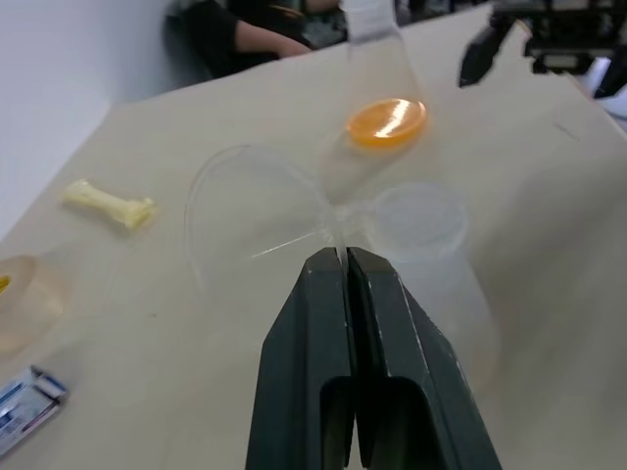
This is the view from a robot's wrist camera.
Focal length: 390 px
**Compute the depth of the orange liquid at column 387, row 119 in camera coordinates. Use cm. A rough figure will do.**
46 centimeters

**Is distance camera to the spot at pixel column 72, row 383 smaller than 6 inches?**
no

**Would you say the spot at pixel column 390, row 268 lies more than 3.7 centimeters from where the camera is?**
yes

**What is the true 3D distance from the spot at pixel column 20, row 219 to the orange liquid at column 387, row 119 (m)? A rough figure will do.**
0.57 meters

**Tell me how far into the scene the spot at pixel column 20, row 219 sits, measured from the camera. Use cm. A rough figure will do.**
59 centimeters

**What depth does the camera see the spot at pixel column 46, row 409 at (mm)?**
314 millimeters

